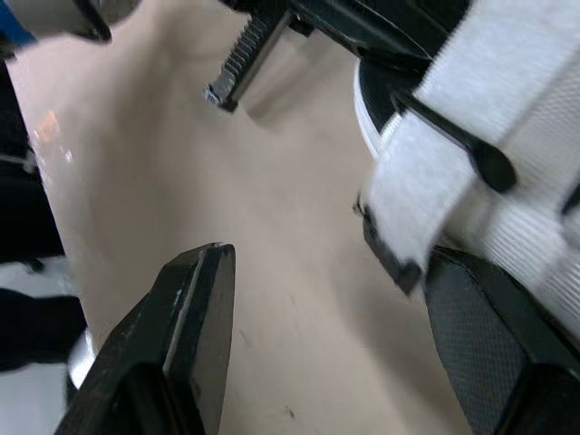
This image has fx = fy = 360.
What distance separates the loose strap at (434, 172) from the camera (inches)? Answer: 3.0 inches
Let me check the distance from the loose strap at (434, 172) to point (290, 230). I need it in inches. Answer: 2.7 inches
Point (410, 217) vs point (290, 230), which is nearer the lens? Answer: point (410, 217)
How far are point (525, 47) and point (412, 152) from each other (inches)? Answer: 1.1 inches
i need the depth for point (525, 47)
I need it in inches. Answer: 2.8 inches
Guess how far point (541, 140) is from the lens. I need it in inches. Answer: 2.7 inches
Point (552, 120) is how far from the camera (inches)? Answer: 2.7 inches
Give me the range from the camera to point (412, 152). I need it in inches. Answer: 3.1 inches
